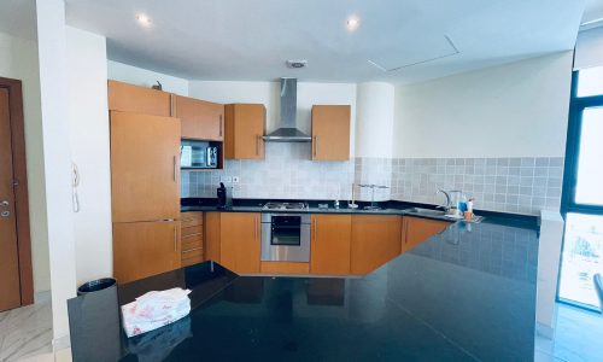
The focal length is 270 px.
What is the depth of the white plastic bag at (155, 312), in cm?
74.8
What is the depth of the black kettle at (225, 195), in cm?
330.5
